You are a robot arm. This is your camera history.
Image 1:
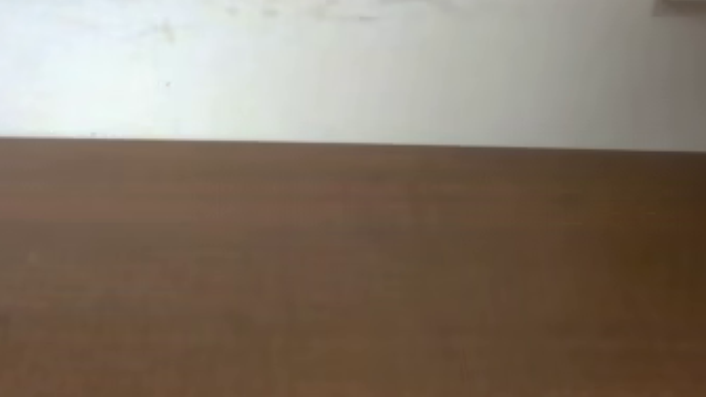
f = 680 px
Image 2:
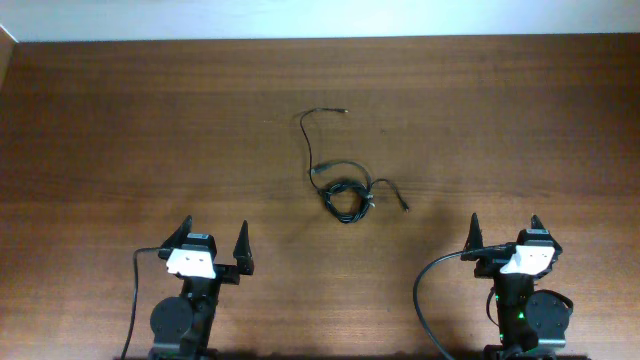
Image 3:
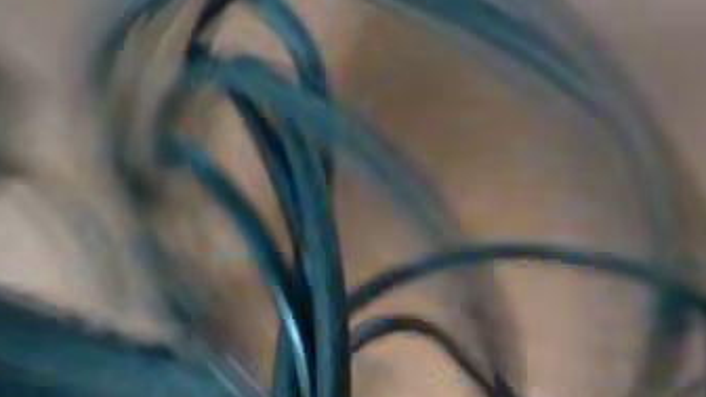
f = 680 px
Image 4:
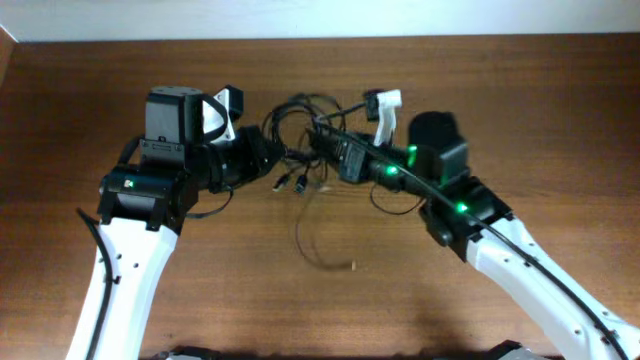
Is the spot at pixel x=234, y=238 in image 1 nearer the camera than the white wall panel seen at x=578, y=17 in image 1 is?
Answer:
Yep.
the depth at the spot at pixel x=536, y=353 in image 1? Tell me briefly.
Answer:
About 0.385 metres from the camera.
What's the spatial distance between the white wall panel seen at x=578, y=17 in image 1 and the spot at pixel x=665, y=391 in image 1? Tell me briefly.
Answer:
Somewhere around 0.349 metres.
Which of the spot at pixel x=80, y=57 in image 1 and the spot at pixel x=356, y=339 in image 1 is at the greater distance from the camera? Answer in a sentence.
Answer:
I'd go with the spot at pixel x=80, y=57 in image 1.
